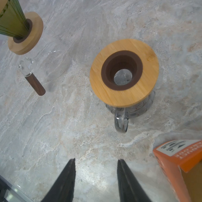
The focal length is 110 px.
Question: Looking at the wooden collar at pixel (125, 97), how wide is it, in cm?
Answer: about 9.9 centimetres

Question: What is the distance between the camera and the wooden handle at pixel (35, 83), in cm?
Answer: about 28.9 centimetres

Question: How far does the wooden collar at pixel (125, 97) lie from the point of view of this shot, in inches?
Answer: about 6.1 inches

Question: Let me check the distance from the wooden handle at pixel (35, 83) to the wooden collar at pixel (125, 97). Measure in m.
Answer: about 0.240 metres

